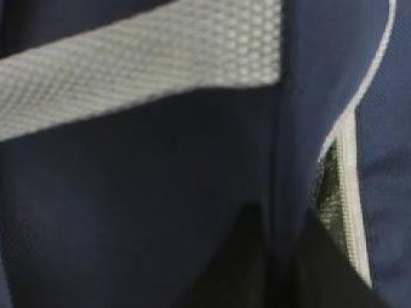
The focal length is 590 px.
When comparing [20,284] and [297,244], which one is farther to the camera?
[20,284]

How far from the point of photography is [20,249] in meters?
0.139

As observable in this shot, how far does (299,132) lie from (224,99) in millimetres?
17

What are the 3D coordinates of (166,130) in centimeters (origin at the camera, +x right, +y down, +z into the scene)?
(-0.8, -0.5, 12.5)

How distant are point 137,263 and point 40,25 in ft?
0.184

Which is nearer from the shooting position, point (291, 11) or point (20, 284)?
point (291, 11)

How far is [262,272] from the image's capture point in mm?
92

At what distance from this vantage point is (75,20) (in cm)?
12.9

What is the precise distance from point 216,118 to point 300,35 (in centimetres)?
2.5

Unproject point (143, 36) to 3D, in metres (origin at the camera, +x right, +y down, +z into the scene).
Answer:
(-0.011, -0.021, 0.108)

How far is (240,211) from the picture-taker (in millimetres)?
115

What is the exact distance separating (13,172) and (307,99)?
0.067 metres

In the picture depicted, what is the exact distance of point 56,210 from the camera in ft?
0.442

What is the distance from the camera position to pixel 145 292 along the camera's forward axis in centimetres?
13.5

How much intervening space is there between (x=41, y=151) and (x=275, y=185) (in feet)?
0.174

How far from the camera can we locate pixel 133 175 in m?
0.130

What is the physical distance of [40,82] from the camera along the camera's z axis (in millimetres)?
116

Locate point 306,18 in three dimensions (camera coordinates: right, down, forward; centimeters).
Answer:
(1.8, -2.4, 10.3)

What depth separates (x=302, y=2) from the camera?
0.102m
